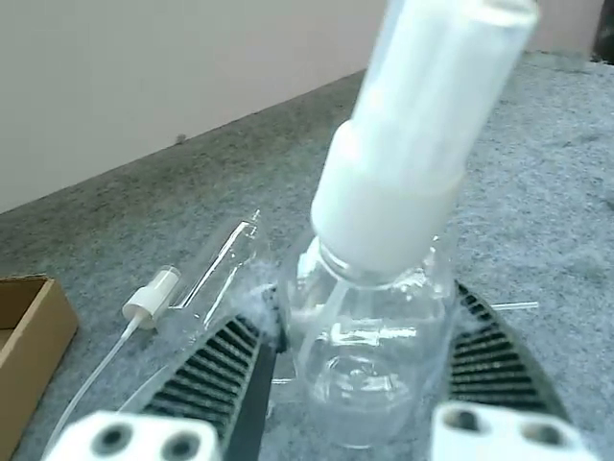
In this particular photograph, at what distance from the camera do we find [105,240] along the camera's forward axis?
0.359 m

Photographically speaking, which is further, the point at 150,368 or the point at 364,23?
the point at 364,23

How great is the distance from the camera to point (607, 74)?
516 millimetres

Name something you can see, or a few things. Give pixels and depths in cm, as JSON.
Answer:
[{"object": "capped bottle", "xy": [375, 365], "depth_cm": 10.7}]

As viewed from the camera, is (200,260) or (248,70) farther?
(248,70)

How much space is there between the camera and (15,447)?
22.0 centimetres

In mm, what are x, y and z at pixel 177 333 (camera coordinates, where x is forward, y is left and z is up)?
(272, 81, -65)

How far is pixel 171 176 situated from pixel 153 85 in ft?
0.328

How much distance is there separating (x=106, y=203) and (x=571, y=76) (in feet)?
1.773

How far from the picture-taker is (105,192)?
1.377 feet

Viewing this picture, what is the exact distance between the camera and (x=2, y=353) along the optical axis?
0.220 meters

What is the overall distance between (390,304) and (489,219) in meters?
0.259

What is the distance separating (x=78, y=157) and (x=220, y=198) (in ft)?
0.529

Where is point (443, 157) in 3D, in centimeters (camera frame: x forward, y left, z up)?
(7.4, -2.4, 1.2)

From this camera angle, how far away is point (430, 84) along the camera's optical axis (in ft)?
0.219

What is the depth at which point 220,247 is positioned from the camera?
13.21 inches

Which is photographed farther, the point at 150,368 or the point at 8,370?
the point at 150,368

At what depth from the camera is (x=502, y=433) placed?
7.2cm
